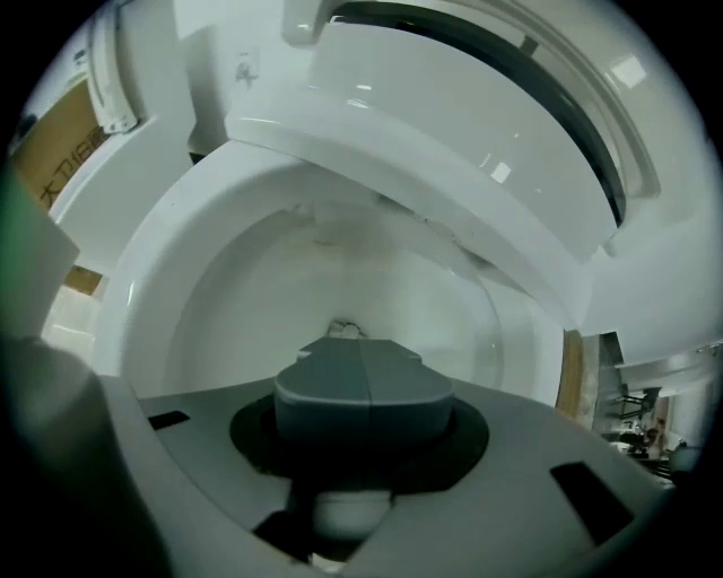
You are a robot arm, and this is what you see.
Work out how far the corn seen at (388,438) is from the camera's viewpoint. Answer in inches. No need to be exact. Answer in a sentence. The camera can't see the corn from here.
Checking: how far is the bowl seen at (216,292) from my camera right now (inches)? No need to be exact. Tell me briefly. 5 inches.
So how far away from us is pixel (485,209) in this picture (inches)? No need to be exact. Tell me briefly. Looks like 4 inches.
